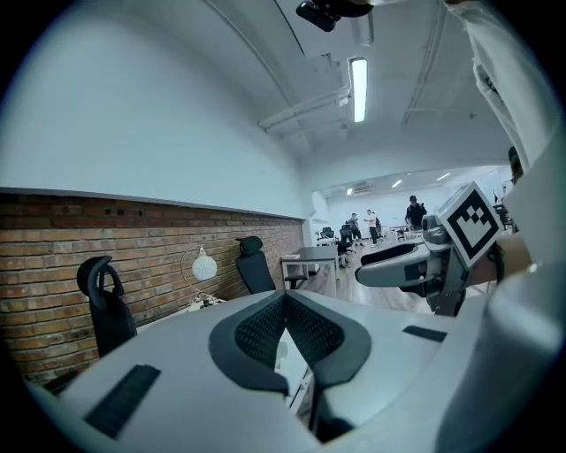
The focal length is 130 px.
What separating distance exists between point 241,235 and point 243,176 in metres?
0.608

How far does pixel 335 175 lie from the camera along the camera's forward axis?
295.3 cm

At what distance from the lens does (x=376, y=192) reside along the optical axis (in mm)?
4595

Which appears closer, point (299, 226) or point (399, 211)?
point (299, 226)

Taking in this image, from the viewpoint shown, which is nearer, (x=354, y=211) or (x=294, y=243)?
(x=294, y=243)

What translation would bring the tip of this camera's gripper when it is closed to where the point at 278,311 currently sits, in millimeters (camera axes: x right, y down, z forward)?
(-12, 11, -19)

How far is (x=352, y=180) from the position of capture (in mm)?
2814

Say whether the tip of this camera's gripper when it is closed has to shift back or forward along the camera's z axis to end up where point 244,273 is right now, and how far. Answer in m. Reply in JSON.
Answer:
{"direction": "forward", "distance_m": 0.881}

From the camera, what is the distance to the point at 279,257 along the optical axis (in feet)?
6.609

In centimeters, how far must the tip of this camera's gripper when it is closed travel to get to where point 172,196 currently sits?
87.9

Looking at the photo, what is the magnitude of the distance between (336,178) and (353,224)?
95.17 inches

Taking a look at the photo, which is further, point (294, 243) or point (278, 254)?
point (294, 243)

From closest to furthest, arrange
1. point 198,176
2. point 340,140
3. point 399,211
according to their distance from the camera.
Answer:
point 198,176 < point 340,140 < point 399,211

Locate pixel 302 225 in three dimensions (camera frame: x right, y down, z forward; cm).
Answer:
(43.9, -4.4, 319.8)

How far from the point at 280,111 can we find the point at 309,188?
193.5 cm

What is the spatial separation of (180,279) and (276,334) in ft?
3.183

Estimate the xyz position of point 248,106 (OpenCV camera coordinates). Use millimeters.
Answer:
(-496, -1676, 1458)

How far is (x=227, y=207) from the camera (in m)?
1.048

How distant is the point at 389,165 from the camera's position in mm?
2434

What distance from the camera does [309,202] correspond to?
3.181 m

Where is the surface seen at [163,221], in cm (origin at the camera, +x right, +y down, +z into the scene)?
(-76.7, -3.4, 68.4)

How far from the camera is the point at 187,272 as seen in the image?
2.573ft

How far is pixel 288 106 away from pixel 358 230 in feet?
14.626

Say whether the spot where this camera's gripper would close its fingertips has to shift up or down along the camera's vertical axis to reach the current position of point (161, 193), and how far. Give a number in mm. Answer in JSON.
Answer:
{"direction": "up", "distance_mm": 242}

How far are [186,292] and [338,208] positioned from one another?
17.679ft

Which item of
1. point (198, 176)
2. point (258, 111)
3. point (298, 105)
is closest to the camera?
point (198, 176)

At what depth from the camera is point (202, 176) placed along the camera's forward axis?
85.0 centimetres
